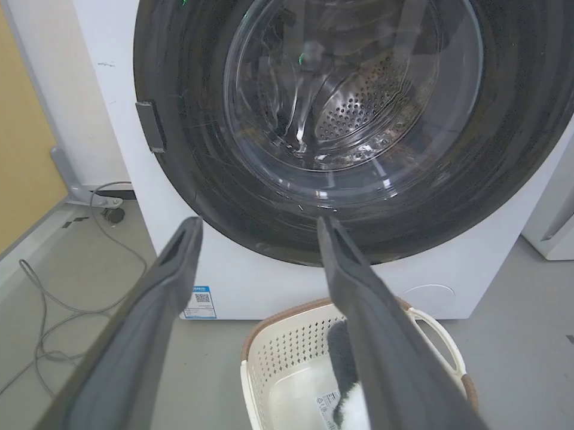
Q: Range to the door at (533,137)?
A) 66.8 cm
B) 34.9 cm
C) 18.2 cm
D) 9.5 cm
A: B
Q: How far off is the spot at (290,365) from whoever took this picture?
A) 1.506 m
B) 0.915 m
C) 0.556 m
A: C
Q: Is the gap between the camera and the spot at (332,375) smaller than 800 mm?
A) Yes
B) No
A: A
